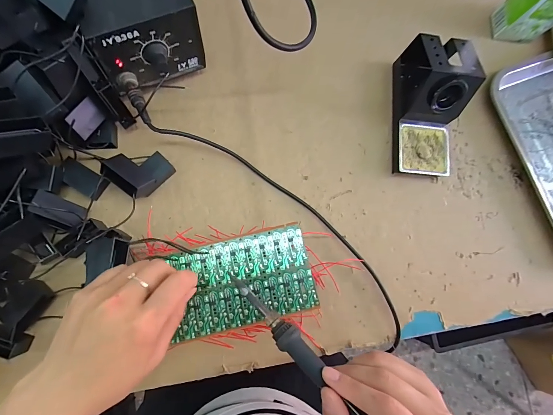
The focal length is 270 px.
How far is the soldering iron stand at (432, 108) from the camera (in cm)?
34.7
